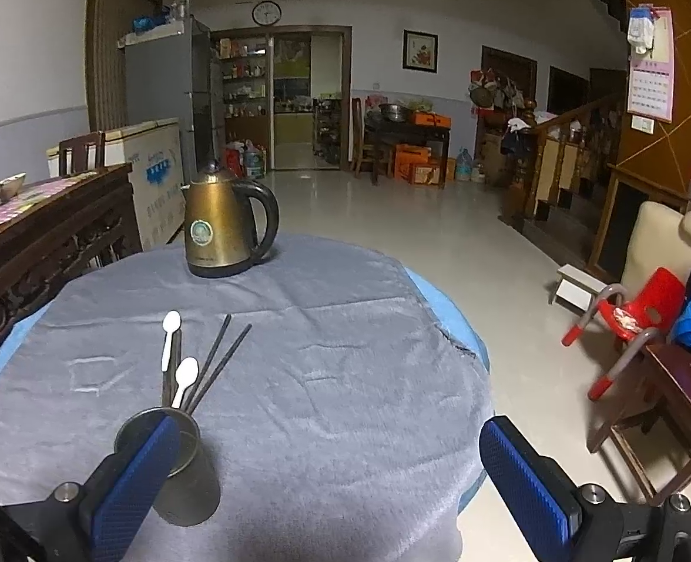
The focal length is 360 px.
> depth of the spot at (x=234, y=46)
Report lengths in cm. Format: JSON
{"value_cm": 386}
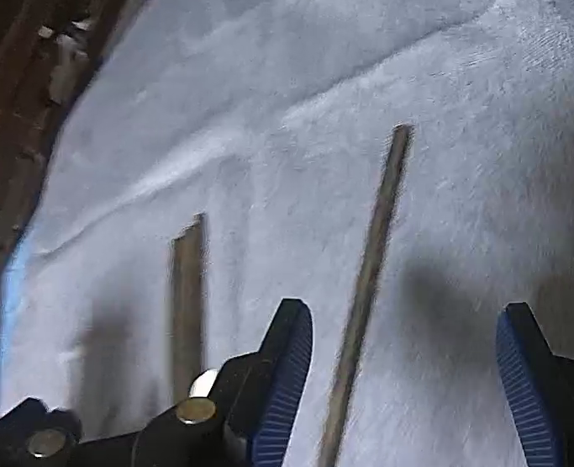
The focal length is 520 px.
> depth of the spot at (x=15, y=379)
Report lengths in cm. Format: JSON
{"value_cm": 45}
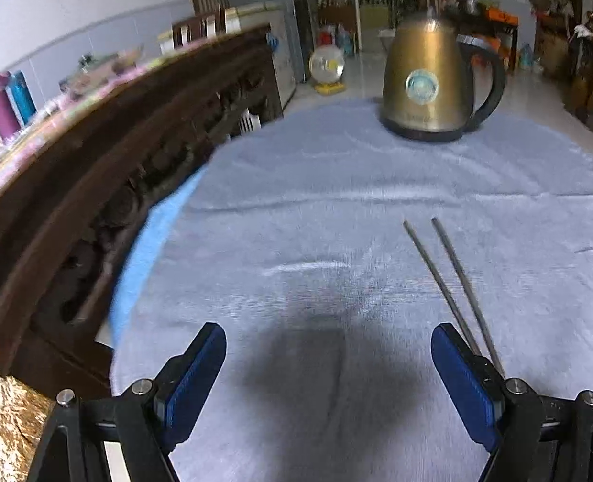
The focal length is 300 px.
> depth of the spot at (x=436, y=191)
Report lengths in cm. Format: JSON
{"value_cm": 35}
